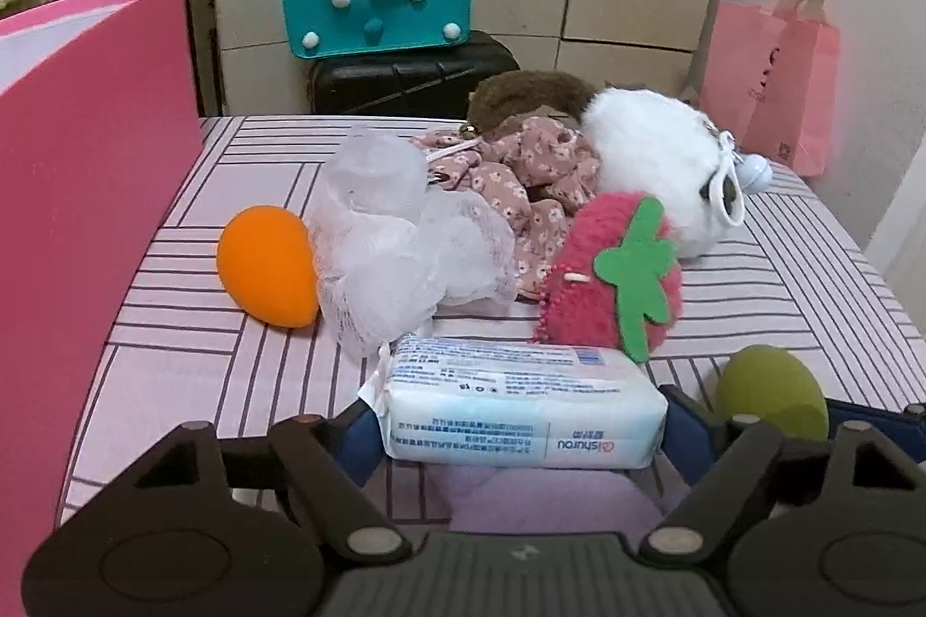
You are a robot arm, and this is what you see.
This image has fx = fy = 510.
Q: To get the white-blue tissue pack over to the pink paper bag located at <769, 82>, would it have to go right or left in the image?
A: right
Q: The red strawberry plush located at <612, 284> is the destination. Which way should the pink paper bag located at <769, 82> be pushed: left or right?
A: left
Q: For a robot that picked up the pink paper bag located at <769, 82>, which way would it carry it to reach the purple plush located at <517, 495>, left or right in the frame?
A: left
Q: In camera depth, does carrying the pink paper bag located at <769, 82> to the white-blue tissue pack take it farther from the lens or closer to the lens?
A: closer
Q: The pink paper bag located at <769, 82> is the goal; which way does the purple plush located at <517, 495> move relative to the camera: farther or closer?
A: farther
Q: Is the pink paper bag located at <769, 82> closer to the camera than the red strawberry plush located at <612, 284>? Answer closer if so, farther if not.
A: farther
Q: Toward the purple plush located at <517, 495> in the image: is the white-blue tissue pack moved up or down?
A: down
